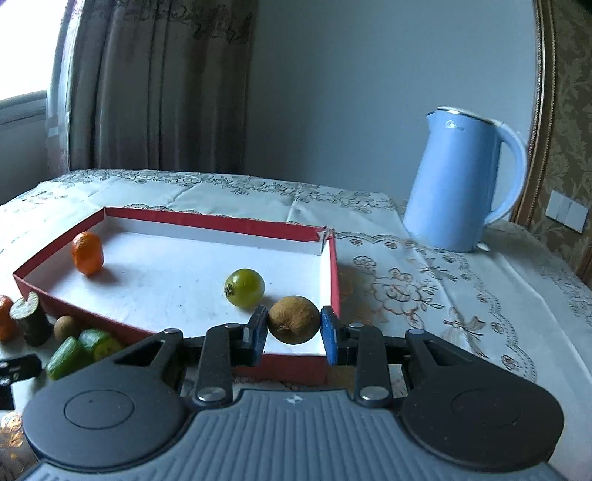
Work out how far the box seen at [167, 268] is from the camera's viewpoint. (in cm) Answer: About 27.5 cm.
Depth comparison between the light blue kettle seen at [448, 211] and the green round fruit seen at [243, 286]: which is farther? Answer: The light blue kettle.
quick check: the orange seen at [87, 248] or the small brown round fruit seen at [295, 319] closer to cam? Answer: The small brown round fruit.
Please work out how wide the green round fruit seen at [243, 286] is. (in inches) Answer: About 1.3 in.
